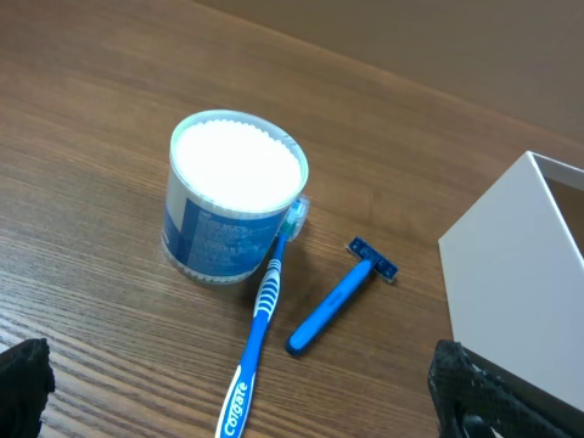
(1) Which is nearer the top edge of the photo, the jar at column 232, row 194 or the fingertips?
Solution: The jar at column 232, row 194 is closer to the top edge than the fingertips.
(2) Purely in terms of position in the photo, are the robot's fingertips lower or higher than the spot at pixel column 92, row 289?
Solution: The robot's fingertips are lower in the photo.
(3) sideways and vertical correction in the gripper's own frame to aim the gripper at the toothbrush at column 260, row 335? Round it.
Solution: Shift 1 centimetre to the right and 10 centimetres down.
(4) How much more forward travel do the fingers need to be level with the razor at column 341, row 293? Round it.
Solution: 15 centimetres more.
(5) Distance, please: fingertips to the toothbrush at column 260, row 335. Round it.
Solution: The toothbrush at column 260, row 335 is 15 centimetres away.
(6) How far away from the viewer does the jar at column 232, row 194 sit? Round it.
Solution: Close to 22 centimetres.
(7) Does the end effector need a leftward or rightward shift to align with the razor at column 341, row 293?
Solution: Looks like right.
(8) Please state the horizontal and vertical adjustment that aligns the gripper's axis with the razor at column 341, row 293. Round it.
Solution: To center the razor at column 341, row 293 on the tool axis, the gripper moves 7 centimetres right and 9 centimetres down.
